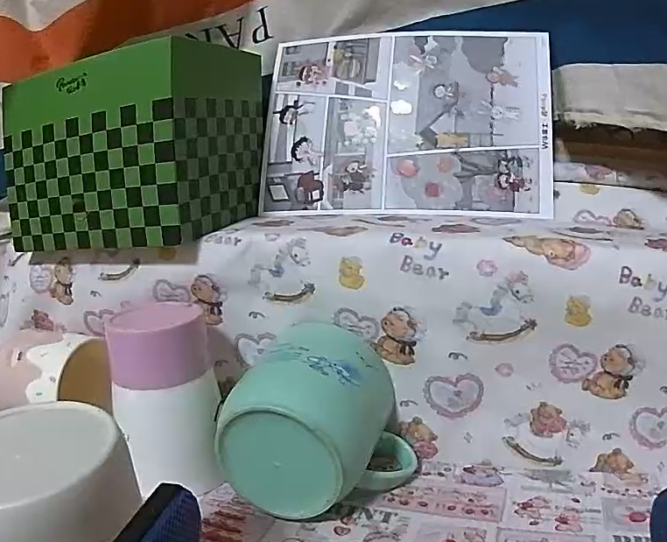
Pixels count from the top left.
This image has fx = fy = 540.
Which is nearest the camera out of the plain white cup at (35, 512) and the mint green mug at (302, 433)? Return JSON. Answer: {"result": "plain white cup"}
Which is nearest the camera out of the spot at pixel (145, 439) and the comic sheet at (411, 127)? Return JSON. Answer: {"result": "spot at pixel (145, 439)"}
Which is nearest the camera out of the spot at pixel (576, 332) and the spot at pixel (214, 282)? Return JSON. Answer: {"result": "spot at pixel (576, 332)"}
